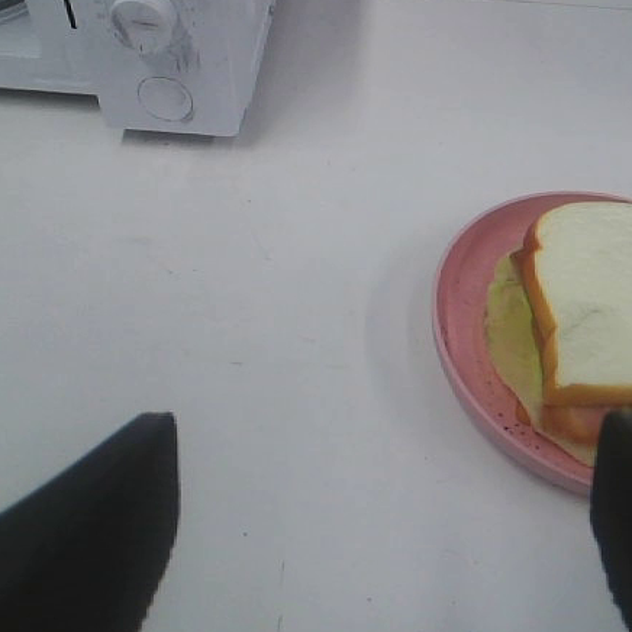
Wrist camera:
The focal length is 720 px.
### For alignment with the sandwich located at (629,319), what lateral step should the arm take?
13.5cm right

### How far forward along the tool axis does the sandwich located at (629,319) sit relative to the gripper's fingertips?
25.3cm

